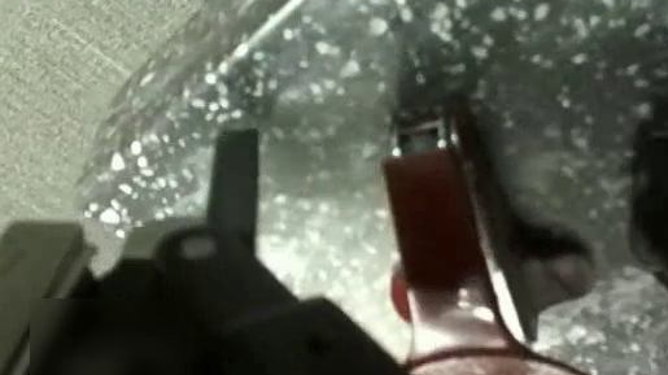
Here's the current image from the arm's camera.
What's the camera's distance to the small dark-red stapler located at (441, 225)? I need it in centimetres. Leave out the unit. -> 14.8
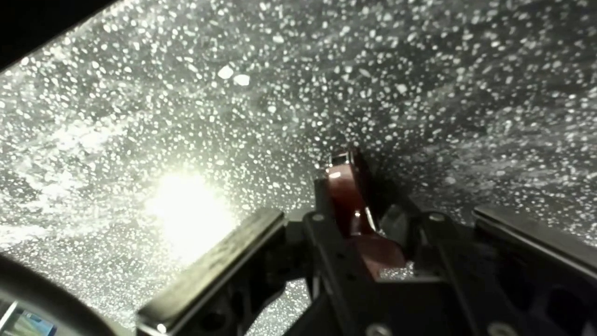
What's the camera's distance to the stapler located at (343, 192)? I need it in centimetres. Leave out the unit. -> 14.7
